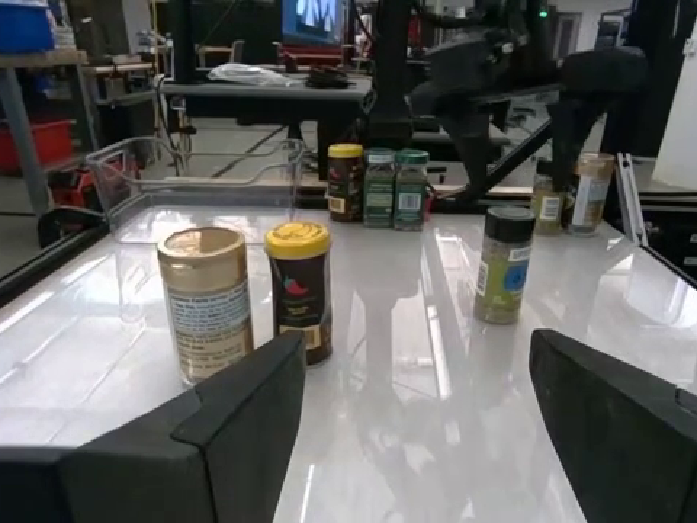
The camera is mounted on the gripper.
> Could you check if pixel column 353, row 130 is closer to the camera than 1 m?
Yes
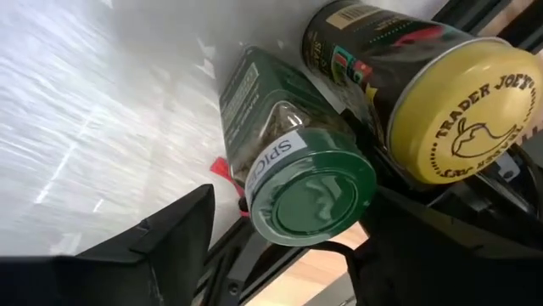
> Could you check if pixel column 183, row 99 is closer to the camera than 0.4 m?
Yes
